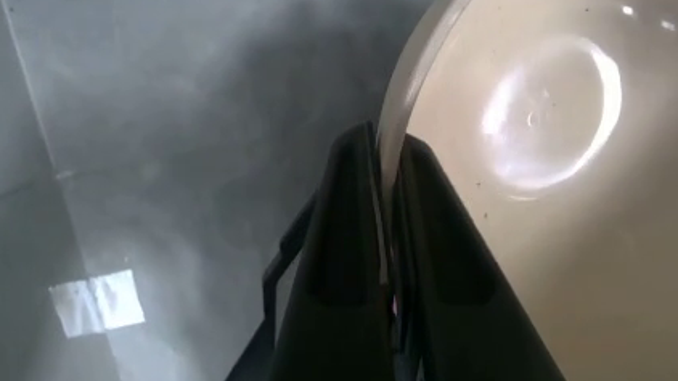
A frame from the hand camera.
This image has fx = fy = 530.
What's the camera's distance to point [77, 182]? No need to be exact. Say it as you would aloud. twenty-six inches
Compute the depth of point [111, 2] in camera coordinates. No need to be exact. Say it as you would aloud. twenty-three inches
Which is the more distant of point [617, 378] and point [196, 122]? point [196, 122]
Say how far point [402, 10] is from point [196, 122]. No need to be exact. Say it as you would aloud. eleven inches
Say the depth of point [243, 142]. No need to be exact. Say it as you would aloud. twenty-five inches
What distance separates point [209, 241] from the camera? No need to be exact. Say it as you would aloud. twenty-seven inches
